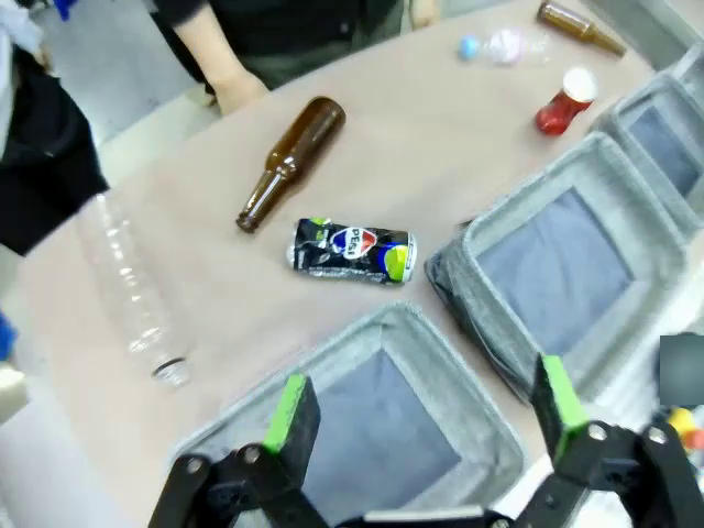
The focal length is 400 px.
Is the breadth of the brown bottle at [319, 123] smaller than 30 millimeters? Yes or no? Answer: No
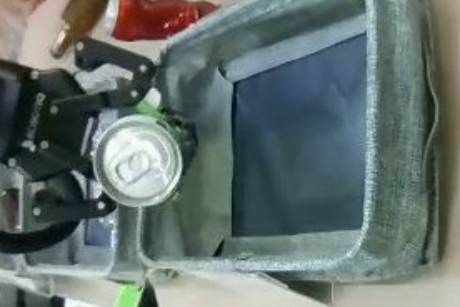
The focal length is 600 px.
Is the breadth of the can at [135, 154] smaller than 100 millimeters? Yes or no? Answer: Yes
